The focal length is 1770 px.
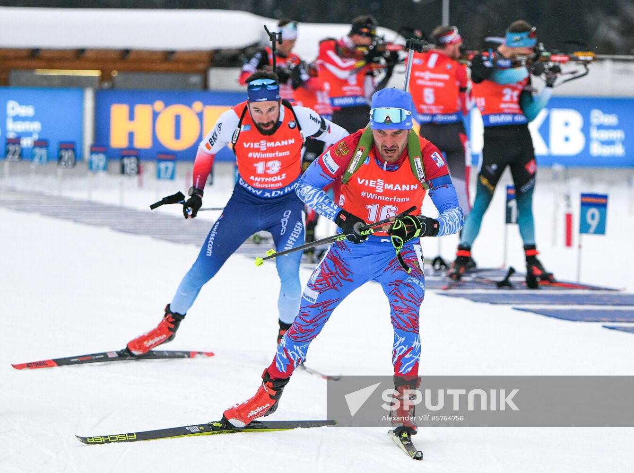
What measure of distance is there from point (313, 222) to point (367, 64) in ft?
6.16

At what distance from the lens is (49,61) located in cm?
4309

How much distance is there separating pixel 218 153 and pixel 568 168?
291 inches

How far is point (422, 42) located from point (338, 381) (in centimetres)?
242

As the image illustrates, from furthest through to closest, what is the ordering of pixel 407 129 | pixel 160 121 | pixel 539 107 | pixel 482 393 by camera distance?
pixel 160 121, pixel 539 107, pixel 482 393, pixel 407 129

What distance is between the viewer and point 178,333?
45.0 ft

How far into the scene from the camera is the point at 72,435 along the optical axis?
869 centimetres

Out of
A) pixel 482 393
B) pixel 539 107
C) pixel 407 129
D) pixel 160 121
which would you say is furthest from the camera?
pixel 160 121

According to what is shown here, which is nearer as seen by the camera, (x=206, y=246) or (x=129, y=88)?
(x=206, y=246)

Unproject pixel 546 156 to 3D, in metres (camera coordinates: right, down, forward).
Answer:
(4.74, -1.66, 36.69)

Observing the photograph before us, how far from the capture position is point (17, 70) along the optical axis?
43719mm

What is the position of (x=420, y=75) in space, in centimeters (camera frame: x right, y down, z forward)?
(114, -178, 1962)

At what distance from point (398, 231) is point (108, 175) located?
31.5 meters

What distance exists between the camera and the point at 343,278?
28.8 feet

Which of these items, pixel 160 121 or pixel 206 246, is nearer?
pixel 206 246

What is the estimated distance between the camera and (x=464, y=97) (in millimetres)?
19969

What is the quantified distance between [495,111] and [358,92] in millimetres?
1883

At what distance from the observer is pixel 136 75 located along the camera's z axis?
44219 millimetres

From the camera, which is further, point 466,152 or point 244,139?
point 466,152

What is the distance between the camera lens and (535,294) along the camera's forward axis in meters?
18.0

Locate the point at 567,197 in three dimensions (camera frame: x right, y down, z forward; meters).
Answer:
(3.58, -0.56, 25.34)

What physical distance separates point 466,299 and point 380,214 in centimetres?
846

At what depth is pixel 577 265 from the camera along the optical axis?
72.6ft
